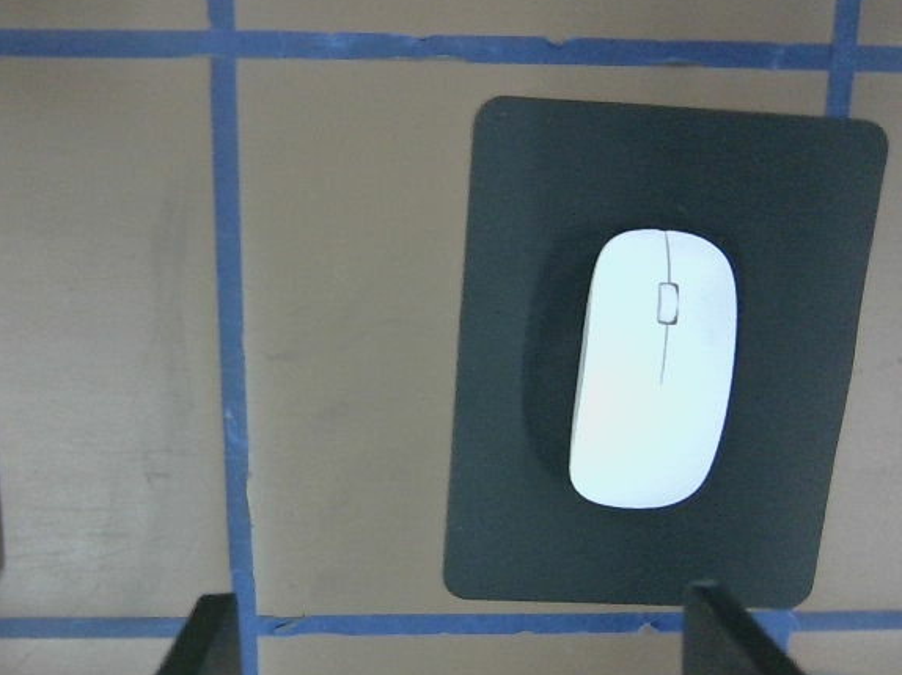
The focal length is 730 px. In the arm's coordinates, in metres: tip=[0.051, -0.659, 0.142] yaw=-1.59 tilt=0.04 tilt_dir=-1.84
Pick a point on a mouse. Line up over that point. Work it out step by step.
Mouse: at (656, 368)
Going straight down, the gripper lands at: (420, 439)
Gap right in the picture ≈ 0.087 m
Gap up in the picture ≈ 0.032 m
Picture right, in the arm's axes = (cos(yaw), sin(yaw)) = (cos(-1.59), sin(-1.59)) = (-0.019, -1.000)
Picture up, in the arm's axes = (-sin(yaw), cos(yaw)) = (1.000, -0.019)
Move = gap right × picture right + gap up × picture up = 0.087 × (-0.019, -1.000) + 0.032 × (1.000, -0.019) = (0.030, -0.088) m
New position = tip + move = (0.051, -0.659) + (0.030, -0.088) = (0.081, -0.747) m
Distance to move = √(0.030² + (-0.088)²) = 0.093 m
Lined up before the move (within 0.02 m)? 0.093 ≥ 0.02, so no
